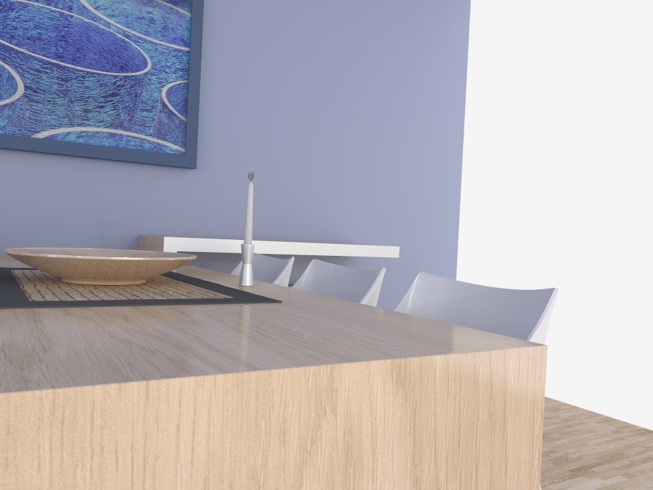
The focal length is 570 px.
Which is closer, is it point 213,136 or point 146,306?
point 146,306

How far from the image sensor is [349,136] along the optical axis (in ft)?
11.4

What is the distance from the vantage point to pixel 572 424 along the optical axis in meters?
2.82

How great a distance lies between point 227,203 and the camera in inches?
122

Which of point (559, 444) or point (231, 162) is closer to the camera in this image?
point (559, 444)

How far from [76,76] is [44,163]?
424mm

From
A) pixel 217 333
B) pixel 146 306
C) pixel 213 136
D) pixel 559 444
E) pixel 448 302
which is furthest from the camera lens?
pixel 213 136

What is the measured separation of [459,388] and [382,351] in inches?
5.0

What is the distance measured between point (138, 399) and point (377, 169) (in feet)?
10.2

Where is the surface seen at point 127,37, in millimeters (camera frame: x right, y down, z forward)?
(-959, -999, 2721)

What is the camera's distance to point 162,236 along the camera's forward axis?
2.55m

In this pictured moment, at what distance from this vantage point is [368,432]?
735 mm

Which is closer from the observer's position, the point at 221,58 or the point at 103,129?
the point at 103,129

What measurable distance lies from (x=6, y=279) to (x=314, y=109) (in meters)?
2.19

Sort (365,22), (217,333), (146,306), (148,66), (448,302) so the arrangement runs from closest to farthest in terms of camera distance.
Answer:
(217,333), (146,306), (448,302), (148,66), (365,22)

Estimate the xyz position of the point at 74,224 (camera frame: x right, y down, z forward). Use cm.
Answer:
(-120, -10, 270)

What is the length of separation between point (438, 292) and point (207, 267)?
1802 millimetres

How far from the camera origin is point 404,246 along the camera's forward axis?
3733 mm

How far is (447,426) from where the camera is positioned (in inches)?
31.7

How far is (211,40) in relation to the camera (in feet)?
9.86

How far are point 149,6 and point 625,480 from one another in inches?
116

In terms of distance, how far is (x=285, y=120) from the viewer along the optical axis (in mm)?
3248

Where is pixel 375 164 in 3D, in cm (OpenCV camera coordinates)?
(31, -51, 359)
